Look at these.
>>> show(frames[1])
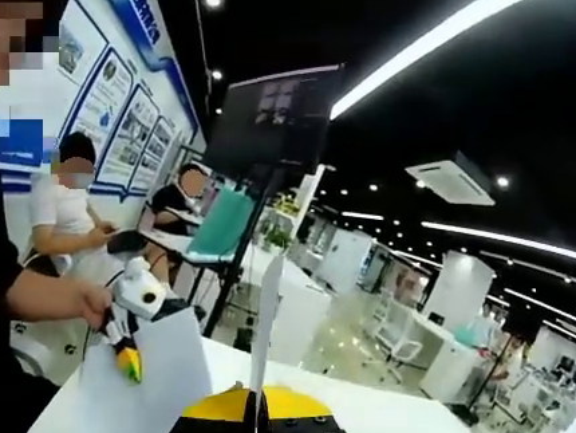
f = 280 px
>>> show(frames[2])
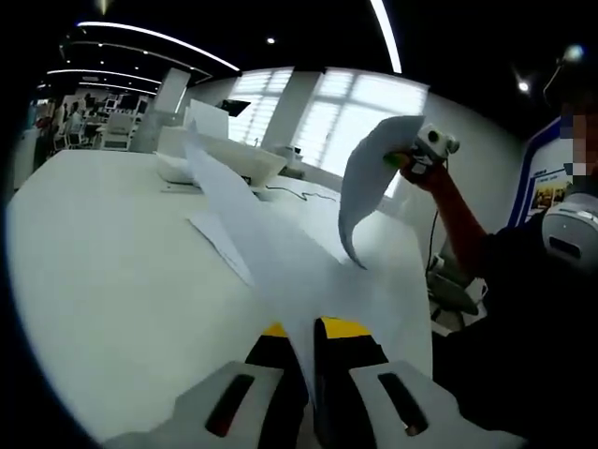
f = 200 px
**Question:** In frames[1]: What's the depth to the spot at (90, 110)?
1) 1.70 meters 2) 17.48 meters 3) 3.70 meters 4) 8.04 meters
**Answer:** 1

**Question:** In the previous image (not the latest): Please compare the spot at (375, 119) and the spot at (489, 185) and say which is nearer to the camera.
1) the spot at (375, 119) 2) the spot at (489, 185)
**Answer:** 2

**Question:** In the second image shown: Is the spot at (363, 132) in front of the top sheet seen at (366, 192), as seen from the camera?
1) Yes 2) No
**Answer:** 2

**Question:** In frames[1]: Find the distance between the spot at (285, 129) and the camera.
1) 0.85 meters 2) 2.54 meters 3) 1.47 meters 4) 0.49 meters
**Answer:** 1

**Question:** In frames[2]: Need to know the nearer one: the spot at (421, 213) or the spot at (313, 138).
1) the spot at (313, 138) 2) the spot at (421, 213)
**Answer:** 2

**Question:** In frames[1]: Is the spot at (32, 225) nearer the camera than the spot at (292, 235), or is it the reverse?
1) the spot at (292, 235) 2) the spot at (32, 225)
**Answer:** 2

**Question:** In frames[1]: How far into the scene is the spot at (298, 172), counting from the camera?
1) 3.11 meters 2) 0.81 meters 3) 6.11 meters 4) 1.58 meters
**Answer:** 2

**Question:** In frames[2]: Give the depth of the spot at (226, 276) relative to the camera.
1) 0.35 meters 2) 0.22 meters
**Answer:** 2

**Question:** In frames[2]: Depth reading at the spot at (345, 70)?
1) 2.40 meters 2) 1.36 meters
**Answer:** 1

